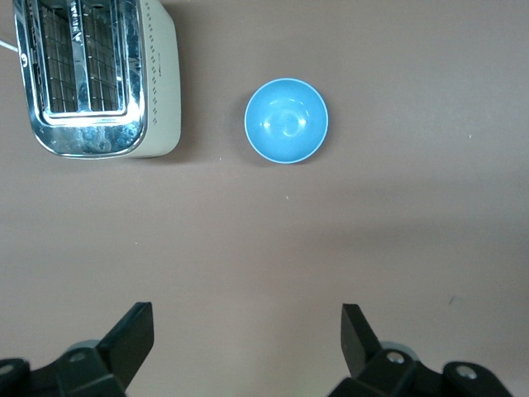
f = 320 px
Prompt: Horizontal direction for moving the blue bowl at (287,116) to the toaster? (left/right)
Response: left

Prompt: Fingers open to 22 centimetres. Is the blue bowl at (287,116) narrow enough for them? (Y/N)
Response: Y

